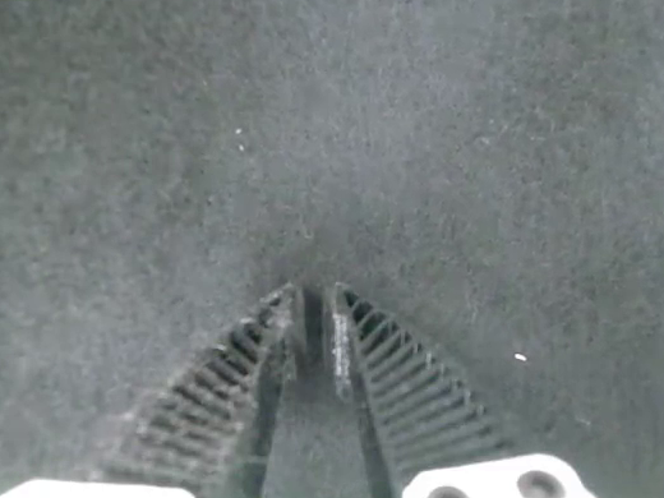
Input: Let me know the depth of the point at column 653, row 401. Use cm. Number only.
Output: 14.1
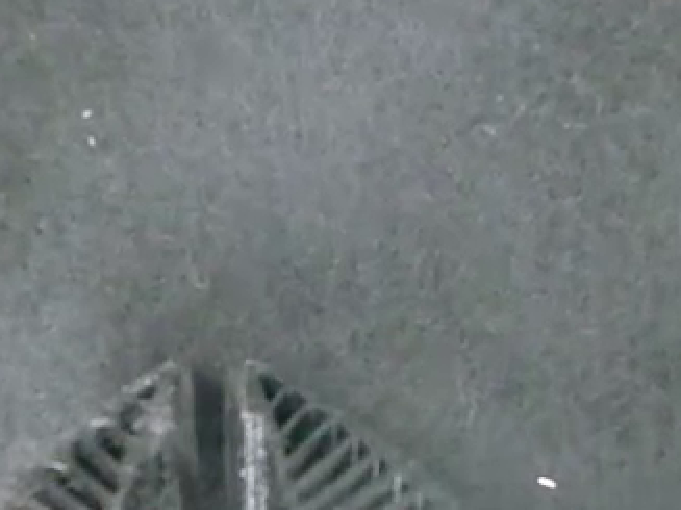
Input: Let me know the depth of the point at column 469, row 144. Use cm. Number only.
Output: 13.2
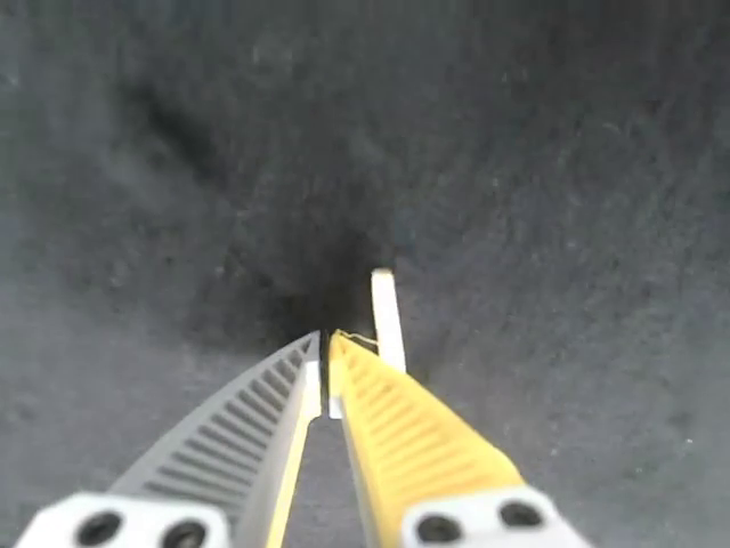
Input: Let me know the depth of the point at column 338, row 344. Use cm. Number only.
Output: 12.9
